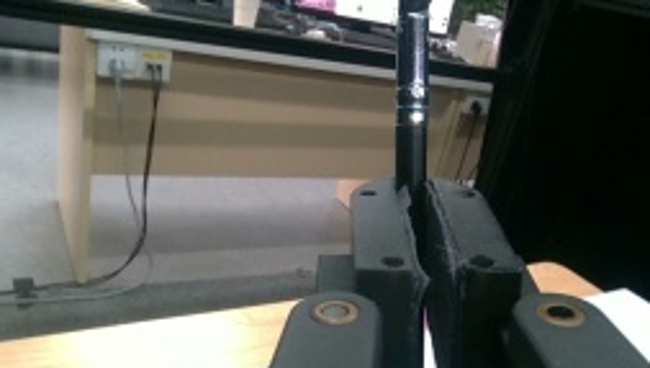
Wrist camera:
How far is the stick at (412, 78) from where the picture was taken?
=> Around 0.12 metres
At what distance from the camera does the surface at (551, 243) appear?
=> Around 1.54 metres
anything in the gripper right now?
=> Yes, a slim black and silver pen-like rod is between the jaws.
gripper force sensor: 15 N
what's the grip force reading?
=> 15 N
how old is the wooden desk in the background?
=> Can't tell the desk's age from a photo.
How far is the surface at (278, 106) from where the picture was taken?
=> Around 1.71 metres
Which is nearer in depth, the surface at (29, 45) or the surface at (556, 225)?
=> The surface at (556, 225)
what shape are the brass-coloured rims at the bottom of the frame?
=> Round, like rings
